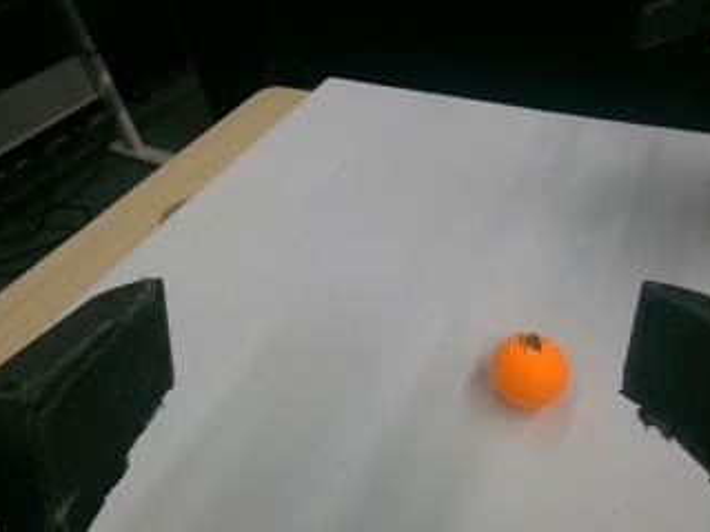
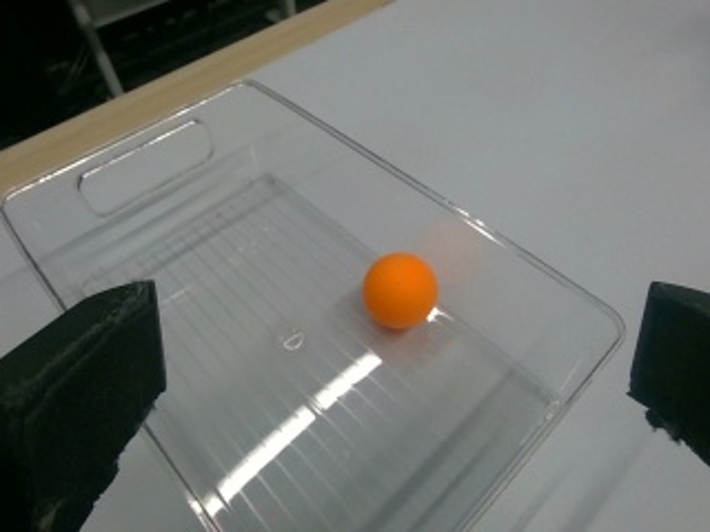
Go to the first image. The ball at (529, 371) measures 4.0 centimeters across.
